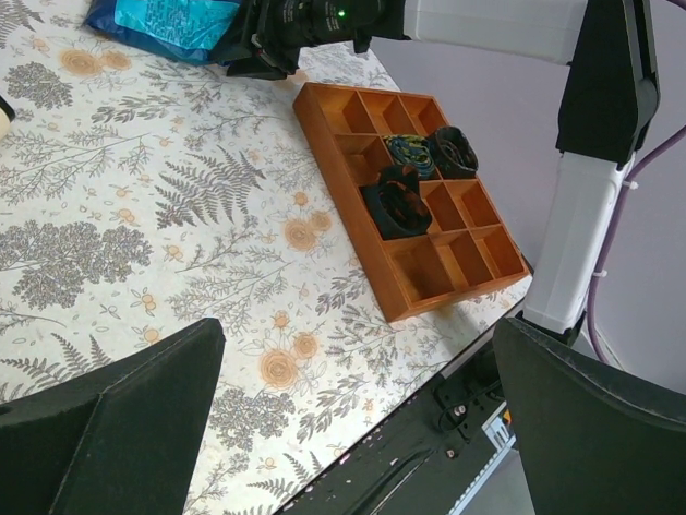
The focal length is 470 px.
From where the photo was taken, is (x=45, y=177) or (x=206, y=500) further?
(x=45, y=177)

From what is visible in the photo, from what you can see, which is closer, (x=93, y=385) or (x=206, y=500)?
(x=93, y=385)

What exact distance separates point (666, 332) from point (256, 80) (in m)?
0.751

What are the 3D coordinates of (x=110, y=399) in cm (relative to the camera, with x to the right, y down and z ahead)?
(-4.1, 2.5, 8.5)

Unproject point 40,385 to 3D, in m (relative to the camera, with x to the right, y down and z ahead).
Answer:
(-0.242, 0.103, 0.384)

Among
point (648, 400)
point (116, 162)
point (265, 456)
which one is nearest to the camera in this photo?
point (648, 400)

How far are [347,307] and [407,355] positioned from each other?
0.096 m

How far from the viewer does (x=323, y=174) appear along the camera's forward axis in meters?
0.649

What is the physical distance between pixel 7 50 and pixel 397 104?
0.506 m

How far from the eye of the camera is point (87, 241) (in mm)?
456

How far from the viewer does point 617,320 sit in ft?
2.558

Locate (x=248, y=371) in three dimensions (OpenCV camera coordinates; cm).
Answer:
(-9.4, 11.4, 47.1)

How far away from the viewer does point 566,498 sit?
0.311 feet

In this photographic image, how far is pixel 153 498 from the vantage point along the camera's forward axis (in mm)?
101

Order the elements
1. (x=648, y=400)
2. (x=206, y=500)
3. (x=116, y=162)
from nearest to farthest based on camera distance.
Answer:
(x=648, y=400) → (x=206, y=500) → (x=116, y=162)

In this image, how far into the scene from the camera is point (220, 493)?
1.336ft

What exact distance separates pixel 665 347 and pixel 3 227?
2.970ft

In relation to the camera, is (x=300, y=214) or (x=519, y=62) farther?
(x=519, y=62)

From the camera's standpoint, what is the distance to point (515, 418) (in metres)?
0.127

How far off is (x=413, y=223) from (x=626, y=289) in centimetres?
41.8

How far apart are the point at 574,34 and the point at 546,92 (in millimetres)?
401

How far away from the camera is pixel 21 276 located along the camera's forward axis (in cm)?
41.4

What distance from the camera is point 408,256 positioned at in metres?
0.652
